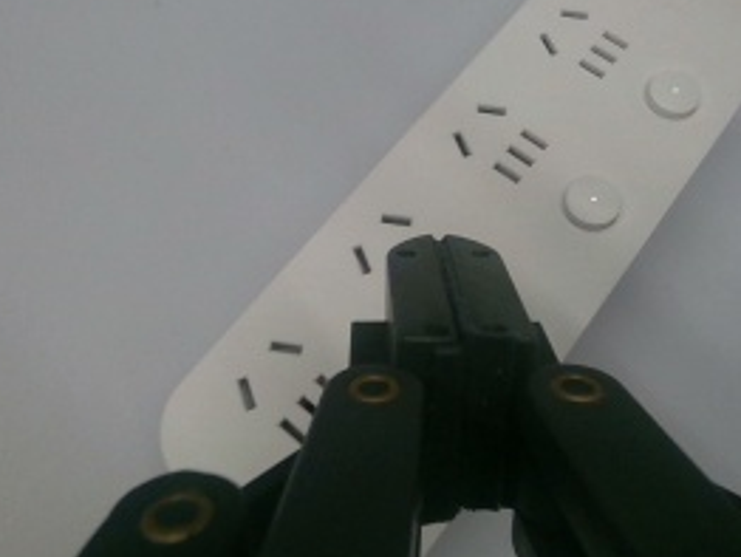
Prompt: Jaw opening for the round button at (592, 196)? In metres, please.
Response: 0.014 m

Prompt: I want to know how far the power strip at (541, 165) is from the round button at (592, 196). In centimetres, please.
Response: 1.5 cm

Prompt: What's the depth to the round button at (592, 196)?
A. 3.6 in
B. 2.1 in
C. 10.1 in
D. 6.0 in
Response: D.

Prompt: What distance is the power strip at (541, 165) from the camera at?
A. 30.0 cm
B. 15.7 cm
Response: B.

